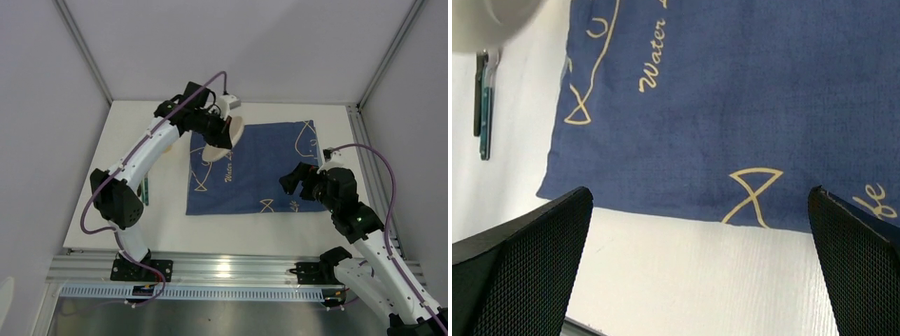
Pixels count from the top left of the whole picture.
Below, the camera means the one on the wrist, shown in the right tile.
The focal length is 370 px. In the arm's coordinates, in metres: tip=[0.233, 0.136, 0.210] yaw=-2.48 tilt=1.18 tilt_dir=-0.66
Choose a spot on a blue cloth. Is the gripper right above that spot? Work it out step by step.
Blue cloth: at (823, 60)
Spot straight below the gripper: (819, 211)
Gap right in the image ≈ 0.015 m
Gap up in the image ≈ 0.128 m
Image right, in the arm's axes = (cos(yaw), sin(yaw)) = (cos(-2.48), sin(-2.48)) = (-0.789, -0.614)
Image up, in the arm's axes = (-sin(yaw), cos(yaw)) = (0.614, -0.789)
Move = gap right × image right + gap up × image up = 0.015 × (-0.789, -0.614) + 0.128 × (0.614, -0.789) = (0.067, -0.110) m
Goal = tip + move = (0.233, 0.136) + (0.067, -0.110) = (0.300, 0.026) m
Distance to move = √(0.067² + (-0.110)²) = 0.129 m
Lined up (within 0.02 m)? 0.129 ≥ 0.02, so no
